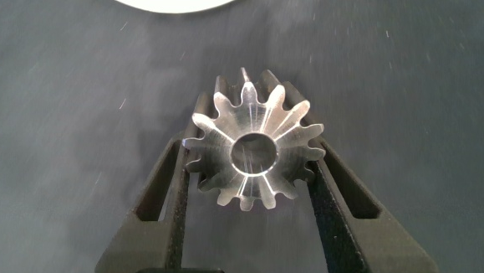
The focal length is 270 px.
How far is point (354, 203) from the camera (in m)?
0.087
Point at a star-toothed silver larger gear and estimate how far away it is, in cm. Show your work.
Location: (252, 150)
Opposite edges: (217, 202), (284, 93)
Size in pixels = √((284 − 217)² + (202 − 93)²) = 128 px
Real size ≈ 4.6 cm
Depth = focal length × real size / size in pixels = 270 × 4.6 / 128 = 9.7 cm
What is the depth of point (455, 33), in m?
0.134
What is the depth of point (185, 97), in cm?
14.9
